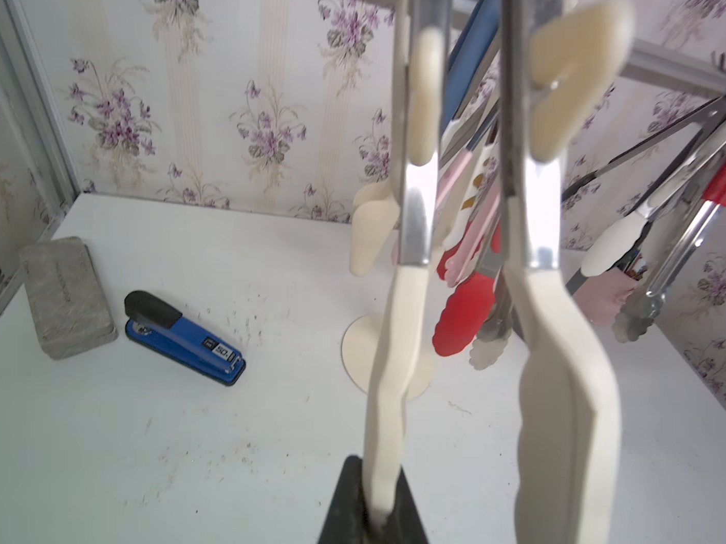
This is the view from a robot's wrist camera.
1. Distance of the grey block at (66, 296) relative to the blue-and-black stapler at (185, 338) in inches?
6.1 inches
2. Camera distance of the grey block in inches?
16.0 inches
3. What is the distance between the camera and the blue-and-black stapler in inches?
15.7 inches
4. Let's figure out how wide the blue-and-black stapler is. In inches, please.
2.0 inches
